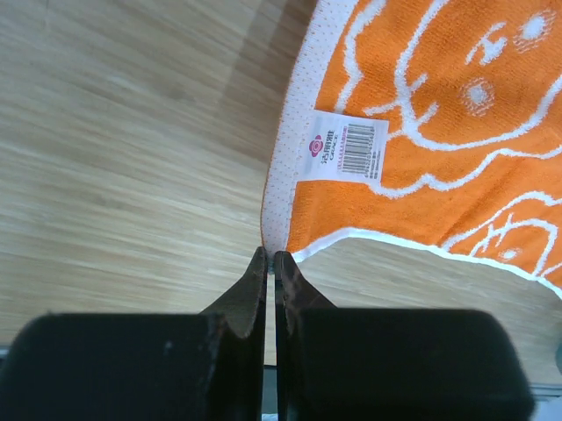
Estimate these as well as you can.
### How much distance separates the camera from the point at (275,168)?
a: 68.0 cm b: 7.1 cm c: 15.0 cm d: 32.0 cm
c

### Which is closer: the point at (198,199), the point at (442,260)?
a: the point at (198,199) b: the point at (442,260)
a

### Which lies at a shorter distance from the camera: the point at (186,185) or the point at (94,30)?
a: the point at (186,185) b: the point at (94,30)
b

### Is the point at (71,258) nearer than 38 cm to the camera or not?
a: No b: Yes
b

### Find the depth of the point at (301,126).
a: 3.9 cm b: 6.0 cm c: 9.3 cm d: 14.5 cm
d

